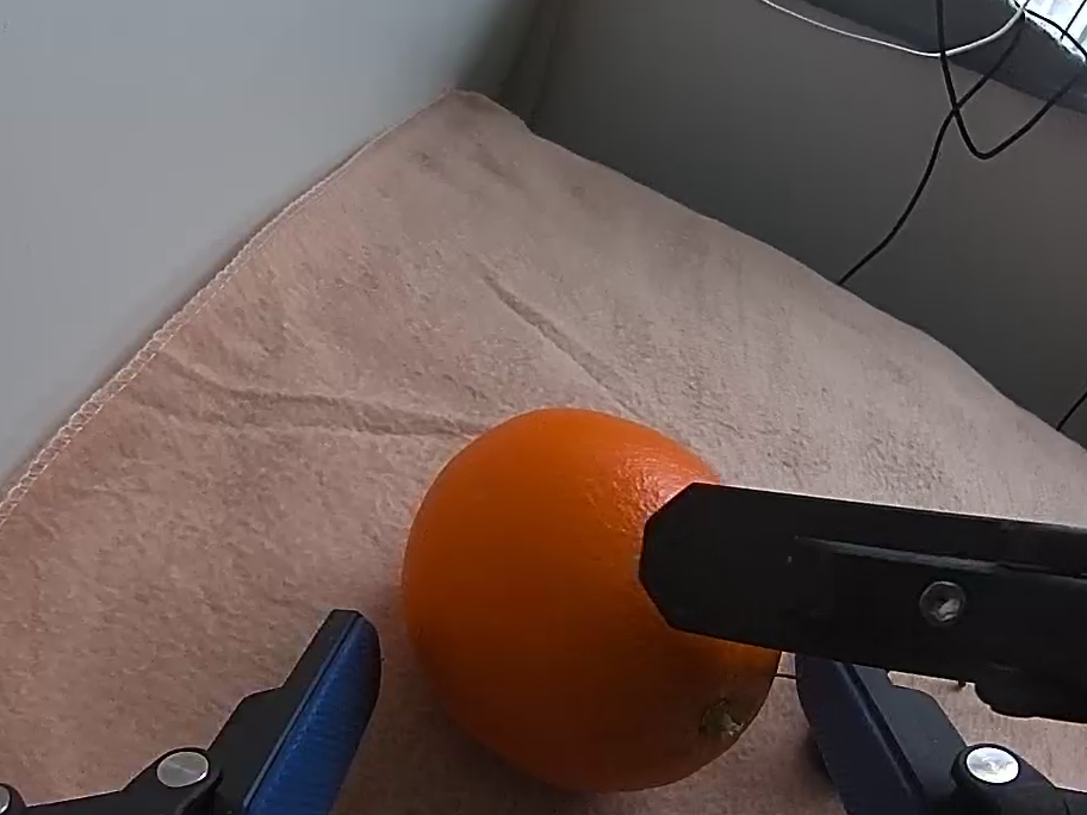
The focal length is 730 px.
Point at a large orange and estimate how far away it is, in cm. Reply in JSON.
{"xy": [542, 645], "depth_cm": 9.6}
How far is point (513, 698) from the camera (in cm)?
9.8
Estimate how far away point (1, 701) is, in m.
0.088
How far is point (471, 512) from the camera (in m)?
0.106
